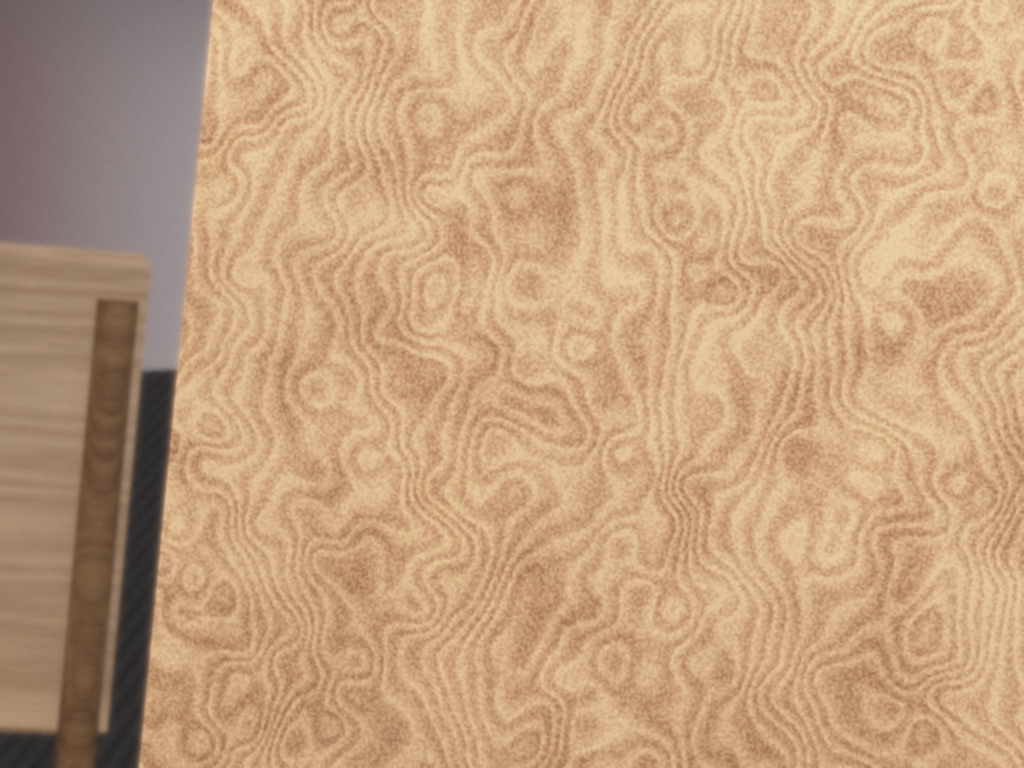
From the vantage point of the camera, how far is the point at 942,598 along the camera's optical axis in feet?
2.074

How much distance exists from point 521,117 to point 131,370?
1668 mm

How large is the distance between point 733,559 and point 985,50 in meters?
0.106

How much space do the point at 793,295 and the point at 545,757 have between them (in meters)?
0.102

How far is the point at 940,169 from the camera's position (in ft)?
2.037

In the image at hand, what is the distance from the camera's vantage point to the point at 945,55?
618 millimetres

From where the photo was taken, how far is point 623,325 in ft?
2.101

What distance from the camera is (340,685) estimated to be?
66.6 centimetres

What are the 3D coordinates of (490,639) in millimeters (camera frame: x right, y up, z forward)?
(-4, -49, 656)

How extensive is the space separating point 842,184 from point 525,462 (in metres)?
0.081

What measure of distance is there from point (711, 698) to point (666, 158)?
102 millimetres

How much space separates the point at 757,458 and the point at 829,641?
37mm

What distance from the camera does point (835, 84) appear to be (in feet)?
2.046

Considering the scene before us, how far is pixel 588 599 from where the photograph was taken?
65.0 centimetres

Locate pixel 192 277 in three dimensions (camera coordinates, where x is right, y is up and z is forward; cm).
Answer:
(-6.2, 2.1, 66.1)

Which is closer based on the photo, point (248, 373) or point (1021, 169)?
point (1021, 169)

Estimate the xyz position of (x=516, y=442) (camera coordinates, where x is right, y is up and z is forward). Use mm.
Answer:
(1, -11, 649)

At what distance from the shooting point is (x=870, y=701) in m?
0.639

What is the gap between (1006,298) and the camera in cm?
62.1
